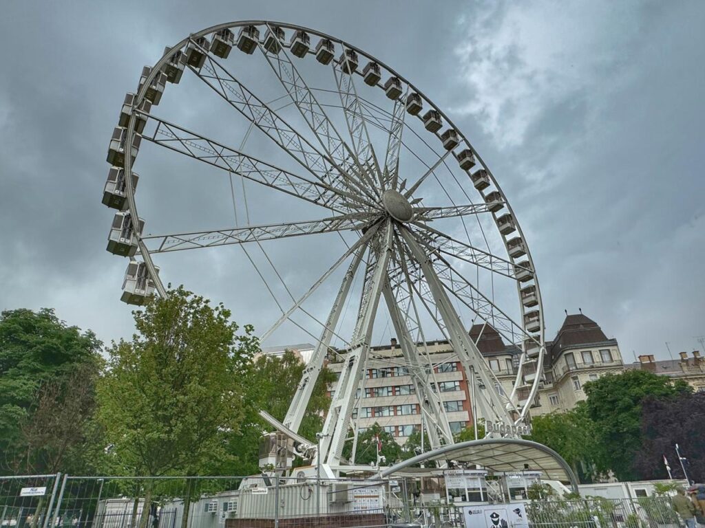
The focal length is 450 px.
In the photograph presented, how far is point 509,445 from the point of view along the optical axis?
63.0 ft

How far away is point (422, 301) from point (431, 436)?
21.5ft

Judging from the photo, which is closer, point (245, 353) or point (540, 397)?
point (245, 353)

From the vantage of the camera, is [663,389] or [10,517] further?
[663,389]

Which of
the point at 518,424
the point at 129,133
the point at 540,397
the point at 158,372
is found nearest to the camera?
the point at 158,372

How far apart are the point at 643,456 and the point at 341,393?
32.6m

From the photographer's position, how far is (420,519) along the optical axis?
13930 mm

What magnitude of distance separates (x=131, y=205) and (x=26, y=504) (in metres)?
22.0

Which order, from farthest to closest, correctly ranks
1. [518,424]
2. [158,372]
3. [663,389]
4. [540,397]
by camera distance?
[540,397]
[663,389]
[518,424]
[158,372]

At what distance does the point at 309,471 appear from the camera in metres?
16.1

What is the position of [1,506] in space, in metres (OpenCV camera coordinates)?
(-10.10, 6.99, 12.99)

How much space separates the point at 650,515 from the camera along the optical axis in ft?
45.2

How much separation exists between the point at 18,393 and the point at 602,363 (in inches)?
2273

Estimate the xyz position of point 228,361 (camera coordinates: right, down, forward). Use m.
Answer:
(-4.50, 3.57, 16.42)

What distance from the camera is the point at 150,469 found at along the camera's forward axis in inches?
505

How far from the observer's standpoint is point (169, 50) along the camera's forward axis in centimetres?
1916

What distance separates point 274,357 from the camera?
3903 cm

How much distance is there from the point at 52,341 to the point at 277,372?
16.1 metres

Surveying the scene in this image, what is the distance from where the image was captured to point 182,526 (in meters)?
11.6

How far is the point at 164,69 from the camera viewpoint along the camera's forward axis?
19.0 meters

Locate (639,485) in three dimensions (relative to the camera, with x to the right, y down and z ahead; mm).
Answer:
(17612, 13604, 27641)

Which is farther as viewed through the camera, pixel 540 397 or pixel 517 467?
pixel 540 397

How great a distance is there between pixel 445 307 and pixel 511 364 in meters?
43.9
